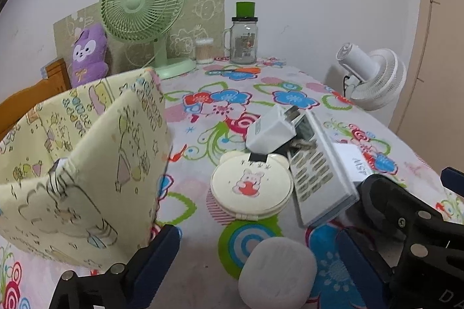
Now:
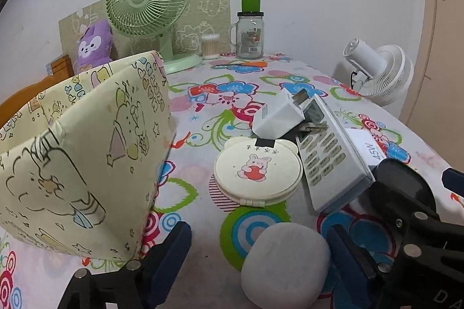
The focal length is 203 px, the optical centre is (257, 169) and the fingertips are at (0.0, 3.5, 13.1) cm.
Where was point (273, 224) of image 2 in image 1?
[266, 237]
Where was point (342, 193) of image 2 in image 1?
[328, 209]
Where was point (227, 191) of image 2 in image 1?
[223, 205]
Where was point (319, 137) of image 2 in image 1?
[309, 155]
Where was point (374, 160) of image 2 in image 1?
[360, 176]
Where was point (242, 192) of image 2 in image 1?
[237, 207]
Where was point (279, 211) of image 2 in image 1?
[271, 224]
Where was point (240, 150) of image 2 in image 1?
[235, 166]
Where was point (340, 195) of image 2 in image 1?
[326, 211]
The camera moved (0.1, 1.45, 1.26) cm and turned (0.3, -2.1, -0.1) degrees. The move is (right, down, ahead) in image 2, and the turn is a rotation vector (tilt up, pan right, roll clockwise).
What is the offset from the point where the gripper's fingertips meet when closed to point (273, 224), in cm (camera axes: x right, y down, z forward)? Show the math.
In image 1: (266, 237)
Lens distortion: too large to triangulate
Depth by eye ≈ 13.6 cm
Right of the camera = (x − centre x) × depth ÷ focal length = (273 − 257) × 13.6 ÷ 203 = 1.1 cm
Down from the camera = (y − centre y) × depth ÷ focal length = (224 − 169) × 13.6 ÷ 203 = 3.7 cm
Offset = (right, down, depth) − fingertips = (1.1, 3.7, 13.6) − (0.0, 3.5, 13.1) = (1.1, 0.2, 0.5) cm
Between the fingers? yes
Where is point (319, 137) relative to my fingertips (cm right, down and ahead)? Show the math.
In image 1: (309, 155)
Lens distortion: small
Corrected for the turn = (309, 155) rotated by (-0.3, 2.1, 0.1) degrees = (317, 156)
Parallax in y = 156 − 137 = 19 px
Pixels from centre = 156 − 169 = -13 px
Depth = (focal length × move down − pixels from centre × move ahead) ÷ parallax = (203 × 1.45 − (-13) × 1.26) ÷ 19 = (294.35 − (-16.38)) ÷ 19 = 310.73 ÷ 19 = 16.4 cm
Right of the camera ≈ 5.2 cm
Down from the camera ≈ -2.7 cm
Offset = (right, down, depth) − fingertips = (5.2, -2.7, 16.4) − (0.0, 3.5, 13.1) = (5.2, -6.2, 3.3) cm
Between the fingers? no
